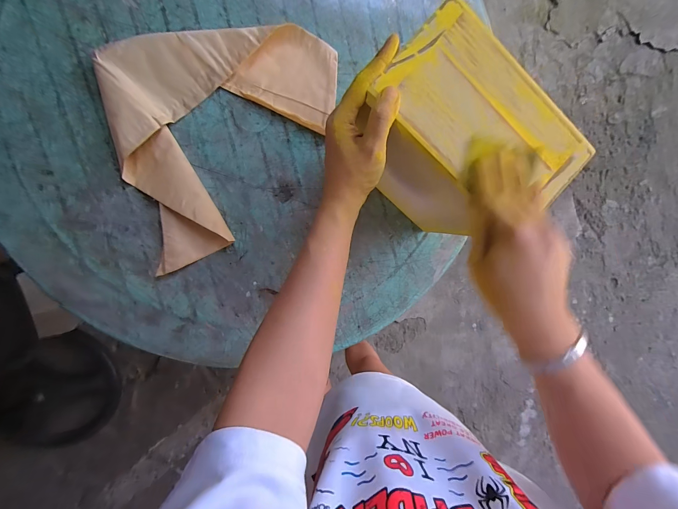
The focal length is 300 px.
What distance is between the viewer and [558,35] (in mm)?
1233

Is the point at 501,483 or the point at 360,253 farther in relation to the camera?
the point at 360,253

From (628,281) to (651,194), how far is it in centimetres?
41.4

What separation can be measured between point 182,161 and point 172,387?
1111 mm

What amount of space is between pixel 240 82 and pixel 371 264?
14.95 inches

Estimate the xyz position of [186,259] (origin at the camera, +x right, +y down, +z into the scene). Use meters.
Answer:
(-0.257, 0.009, 0.499)

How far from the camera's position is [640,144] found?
1.32 m

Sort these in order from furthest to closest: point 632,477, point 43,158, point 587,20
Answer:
1. point 587,20
2. point 43,158
3. point 632,477

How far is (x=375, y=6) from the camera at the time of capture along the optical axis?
1.648 ft

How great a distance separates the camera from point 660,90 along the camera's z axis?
52.22 inches

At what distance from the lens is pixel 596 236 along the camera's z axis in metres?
1.36

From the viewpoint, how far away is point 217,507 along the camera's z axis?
18.8 centimetres

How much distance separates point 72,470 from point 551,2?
269.1 cm

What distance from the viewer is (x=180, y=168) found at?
0.47 meters

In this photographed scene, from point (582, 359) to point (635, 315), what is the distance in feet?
5.69

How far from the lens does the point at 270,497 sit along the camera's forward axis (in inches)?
7.95

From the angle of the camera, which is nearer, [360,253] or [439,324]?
[360,253]

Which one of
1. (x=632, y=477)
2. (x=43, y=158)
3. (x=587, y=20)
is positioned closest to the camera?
(x=632, y=477)

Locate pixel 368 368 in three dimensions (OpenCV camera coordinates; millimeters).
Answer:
(79, 305, 790)

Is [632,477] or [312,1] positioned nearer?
[632,477]

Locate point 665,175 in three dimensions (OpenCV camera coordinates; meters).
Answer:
(1.511, -0.364, 1.363)

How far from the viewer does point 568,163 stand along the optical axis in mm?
300

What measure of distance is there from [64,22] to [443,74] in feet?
1.86
